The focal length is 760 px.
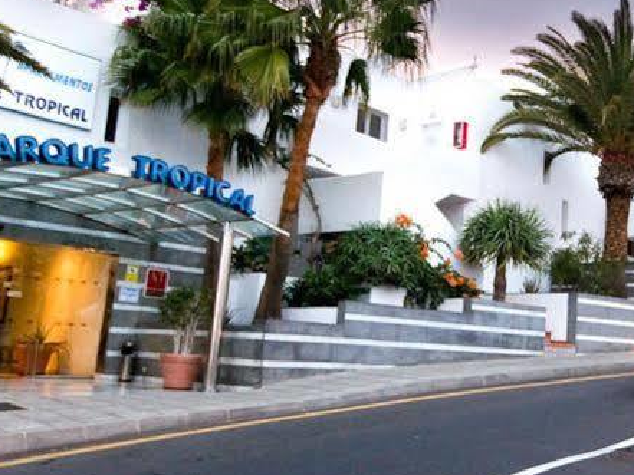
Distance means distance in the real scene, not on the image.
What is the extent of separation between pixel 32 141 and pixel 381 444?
6614 mm

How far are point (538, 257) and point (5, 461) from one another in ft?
52.9

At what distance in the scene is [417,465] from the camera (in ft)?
24.0

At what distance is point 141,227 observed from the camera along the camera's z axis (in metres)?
16.2

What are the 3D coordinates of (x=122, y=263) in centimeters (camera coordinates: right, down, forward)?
(-413, 59, 1703)

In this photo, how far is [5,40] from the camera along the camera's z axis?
470 inches

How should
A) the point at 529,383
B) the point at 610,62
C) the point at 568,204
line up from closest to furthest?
the point at 529,383 → the point at 610,62 → the point at 568,204

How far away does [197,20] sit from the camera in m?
16.2

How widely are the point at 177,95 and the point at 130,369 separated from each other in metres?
6.13

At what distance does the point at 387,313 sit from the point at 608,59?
11.8 metres

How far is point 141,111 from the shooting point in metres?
17.7

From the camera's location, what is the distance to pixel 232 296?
17.8 m

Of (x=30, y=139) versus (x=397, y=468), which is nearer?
(x=397, y=468)

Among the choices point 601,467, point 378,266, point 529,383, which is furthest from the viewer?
point 378,266

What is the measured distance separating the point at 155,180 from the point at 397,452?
6.03 metres

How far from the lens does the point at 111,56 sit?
17135 millimetres

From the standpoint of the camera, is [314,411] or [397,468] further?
[314,411]

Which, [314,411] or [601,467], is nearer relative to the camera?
[601,467]

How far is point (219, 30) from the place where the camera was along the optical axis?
1542 cm

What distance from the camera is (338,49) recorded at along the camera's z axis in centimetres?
1574

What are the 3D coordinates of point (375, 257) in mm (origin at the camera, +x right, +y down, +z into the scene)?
(1316, 447, 16475)

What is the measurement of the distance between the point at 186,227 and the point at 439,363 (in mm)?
6044

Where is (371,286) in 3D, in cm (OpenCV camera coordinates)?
(122, 107, 1645)
